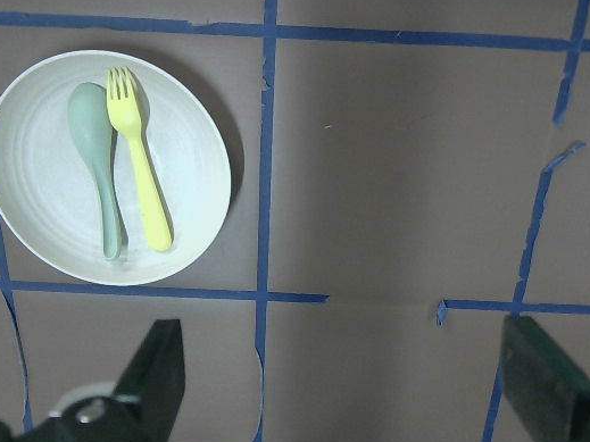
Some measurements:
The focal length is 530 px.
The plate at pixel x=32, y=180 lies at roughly 449 millimetres from the camera.
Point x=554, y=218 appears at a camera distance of 464 millimetres.
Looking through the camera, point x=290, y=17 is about 406 millimetres away.
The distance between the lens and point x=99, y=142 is 425 millimetres.
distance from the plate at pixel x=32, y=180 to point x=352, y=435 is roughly 397 millimetres
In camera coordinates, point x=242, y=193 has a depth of 462 millimetres.
